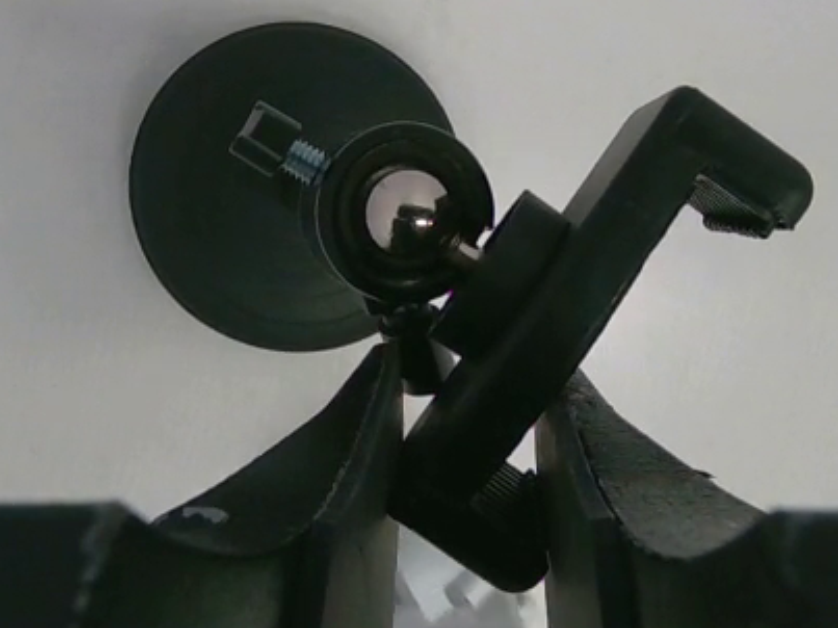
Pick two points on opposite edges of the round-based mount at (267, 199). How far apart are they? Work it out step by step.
Real span ≈ 10.8 cm
Edges: (218, 329), (333, 28)
Span in the image = sqrt((333 - 218)^2 + (329 - 28)^2) = 322 px
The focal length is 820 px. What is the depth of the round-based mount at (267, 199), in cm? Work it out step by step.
Distance = focal length * real span / span in the image = 820 * 10.8 / 322 = 27.5 cm
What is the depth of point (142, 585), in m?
0.04
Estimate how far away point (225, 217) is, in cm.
26.6
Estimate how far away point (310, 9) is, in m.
0.28
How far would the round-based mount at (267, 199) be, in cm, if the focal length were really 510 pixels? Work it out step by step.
Distance = focal length * real span / span in the image = 510 * 10.8 / 322 = 17.1 cm
